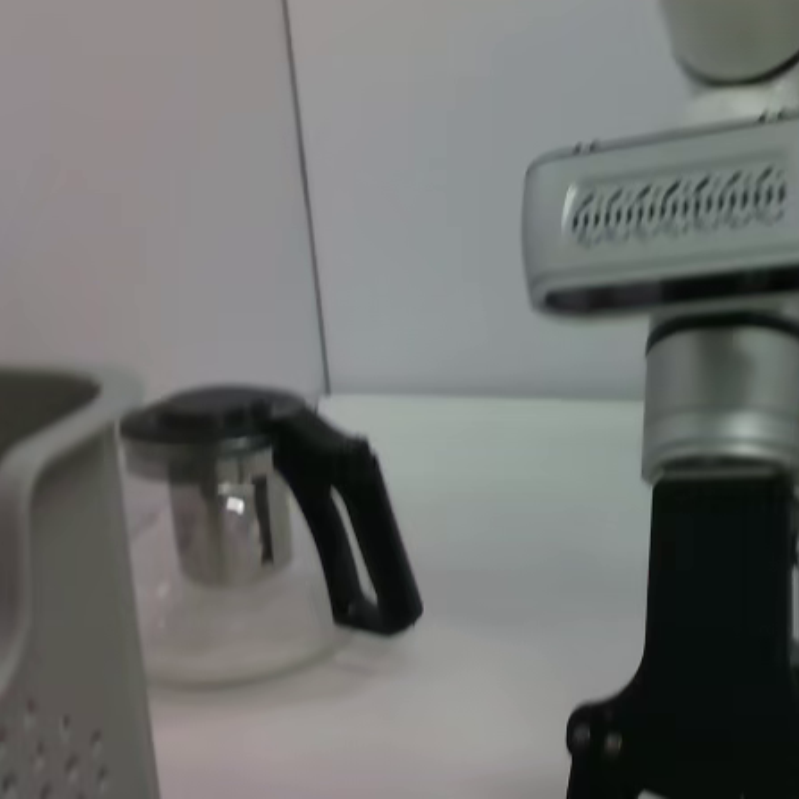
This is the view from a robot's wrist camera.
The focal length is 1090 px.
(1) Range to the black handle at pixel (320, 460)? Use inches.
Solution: 18.0 in
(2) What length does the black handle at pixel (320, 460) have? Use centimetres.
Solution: 10.6 cm
